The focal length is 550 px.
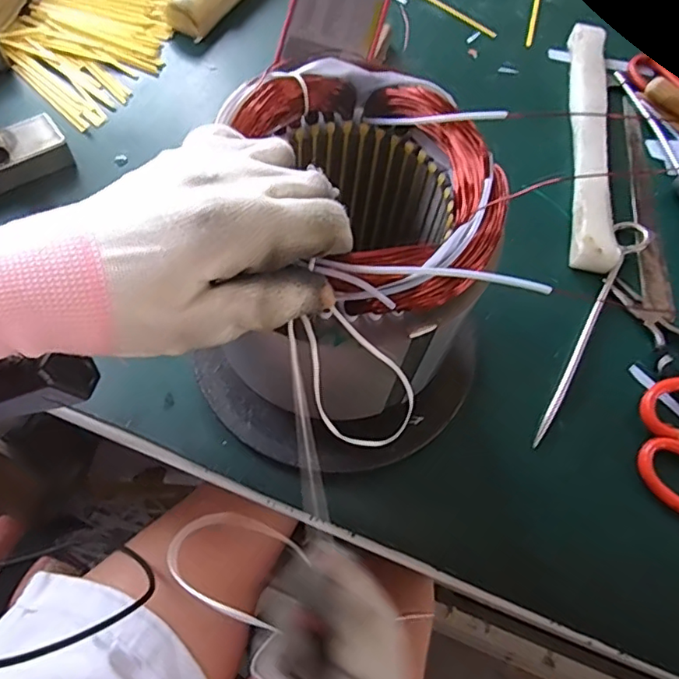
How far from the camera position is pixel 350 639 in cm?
25.8

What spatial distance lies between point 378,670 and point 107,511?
2.905ft

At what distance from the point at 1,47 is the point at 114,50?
9.4cm

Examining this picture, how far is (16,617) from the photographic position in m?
0.47

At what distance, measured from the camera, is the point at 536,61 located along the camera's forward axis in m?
0.56

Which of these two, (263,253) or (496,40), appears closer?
(263,253)

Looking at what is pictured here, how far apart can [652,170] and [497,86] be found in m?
0.17

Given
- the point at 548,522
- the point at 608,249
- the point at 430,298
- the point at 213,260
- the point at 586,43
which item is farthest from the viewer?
the point at 586,43

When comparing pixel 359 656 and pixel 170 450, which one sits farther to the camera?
pixel 170 450

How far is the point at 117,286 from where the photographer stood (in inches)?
7.40

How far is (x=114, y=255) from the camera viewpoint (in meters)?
0.19

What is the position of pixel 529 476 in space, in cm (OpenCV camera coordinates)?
(12.7, 9.2, 36.8)

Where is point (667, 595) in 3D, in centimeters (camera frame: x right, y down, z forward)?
(20.5, 16.0, 34.4)

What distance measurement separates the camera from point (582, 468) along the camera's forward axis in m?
0.37

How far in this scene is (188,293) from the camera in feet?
0.65

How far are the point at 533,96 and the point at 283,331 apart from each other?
1.436 feet

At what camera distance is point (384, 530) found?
352 mm

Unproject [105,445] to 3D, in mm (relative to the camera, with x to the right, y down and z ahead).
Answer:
(-438, 197, 1032)

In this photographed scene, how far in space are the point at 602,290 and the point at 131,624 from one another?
1.491 feet

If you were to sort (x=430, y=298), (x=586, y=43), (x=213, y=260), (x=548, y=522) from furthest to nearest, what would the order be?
(x=586, y=43)
(x=548, y=522)
(x=430, y=298)
(x=213, y=260)

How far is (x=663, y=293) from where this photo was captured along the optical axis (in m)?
0.43

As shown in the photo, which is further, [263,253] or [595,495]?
[595,495]

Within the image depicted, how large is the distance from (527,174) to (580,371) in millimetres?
196
